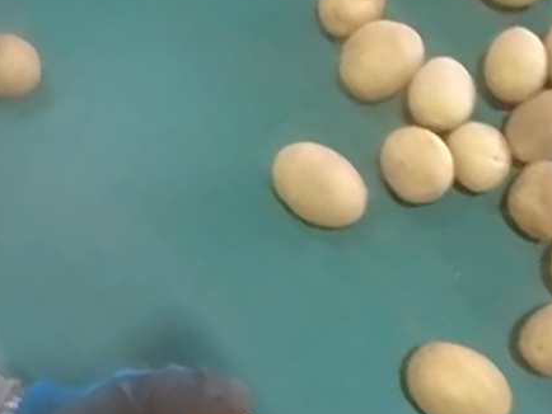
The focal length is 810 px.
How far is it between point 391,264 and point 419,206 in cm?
4.4

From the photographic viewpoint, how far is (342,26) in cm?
58.0

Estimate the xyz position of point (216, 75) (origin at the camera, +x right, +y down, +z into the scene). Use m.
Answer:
(-0.046, -0.102, 0.616)

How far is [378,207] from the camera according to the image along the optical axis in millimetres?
558

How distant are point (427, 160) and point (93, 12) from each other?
0.983 feet

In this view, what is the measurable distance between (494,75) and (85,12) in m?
0.322

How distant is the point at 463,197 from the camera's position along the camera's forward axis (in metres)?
0.562

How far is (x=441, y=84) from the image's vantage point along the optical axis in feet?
1.812

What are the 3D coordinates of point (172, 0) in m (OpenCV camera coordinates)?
(-0.083, -0.166, 0.638)

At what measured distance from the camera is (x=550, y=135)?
21.23 inches

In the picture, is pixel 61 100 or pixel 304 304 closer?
pixel 304 304

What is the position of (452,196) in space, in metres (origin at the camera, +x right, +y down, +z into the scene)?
(0.120, -0.008, 0.562)

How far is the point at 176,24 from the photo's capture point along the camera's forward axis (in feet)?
2.072

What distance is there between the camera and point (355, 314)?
1.817 feet

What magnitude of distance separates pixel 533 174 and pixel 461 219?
0.183ft

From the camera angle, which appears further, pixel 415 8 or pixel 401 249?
pixel 415 8

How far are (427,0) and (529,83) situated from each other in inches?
4.84

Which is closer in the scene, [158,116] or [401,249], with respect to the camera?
[401,249]

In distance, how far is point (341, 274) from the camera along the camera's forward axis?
560mm

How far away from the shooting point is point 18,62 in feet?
1.867

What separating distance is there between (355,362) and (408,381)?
2.43 inches
